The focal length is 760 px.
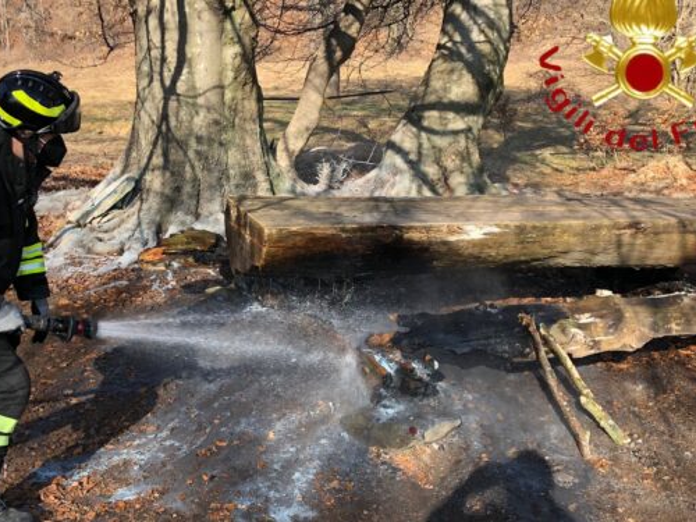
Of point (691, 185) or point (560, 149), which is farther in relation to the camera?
point (560, 149)

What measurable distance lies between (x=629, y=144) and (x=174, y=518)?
14324mm

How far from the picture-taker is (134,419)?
4.31 metres

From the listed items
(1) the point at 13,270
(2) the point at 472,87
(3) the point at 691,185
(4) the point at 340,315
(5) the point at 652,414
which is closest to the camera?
(1) the point at 13,270

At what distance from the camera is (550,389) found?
474 cm

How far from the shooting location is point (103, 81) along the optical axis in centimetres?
3053

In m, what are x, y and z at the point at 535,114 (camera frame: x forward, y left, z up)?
(20.93, -4.99, 3.92)

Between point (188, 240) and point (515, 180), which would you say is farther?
point (515, 180)

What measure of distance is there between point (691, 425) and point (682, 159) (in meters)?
10.4

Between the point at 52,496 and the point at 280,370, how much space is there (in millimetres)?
1739

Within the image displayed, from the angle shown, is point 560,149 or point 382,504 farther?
point 560,149

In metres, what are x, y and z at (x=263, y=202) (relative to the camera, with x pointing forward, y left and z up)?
(5.41, 0.60, 0.42)

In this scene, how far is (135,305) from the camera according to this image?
19.8 ft

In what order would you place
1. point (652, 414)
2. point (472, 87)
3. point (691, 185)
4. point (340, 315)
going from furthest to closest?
point (691, 185), point (472, 87), point (340, 315), point (652, 414)

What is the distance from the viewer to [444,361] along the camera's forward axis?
16.4 ft

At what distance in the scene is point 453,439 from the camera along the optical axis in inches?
169

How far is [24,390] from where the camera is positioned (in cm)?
321

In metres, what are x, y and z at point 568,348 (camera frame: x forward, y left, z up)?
(4.91, -1.37, -0.55)

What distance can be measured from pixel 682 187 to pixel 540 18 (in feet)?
62.1

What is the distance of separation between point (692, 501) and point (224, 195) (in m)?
5.03

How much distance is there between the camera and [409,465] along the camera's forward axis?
4.03m

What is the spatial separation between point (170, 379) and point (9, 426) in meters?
1.62

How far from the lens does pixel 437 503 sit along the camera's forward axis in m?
3.76
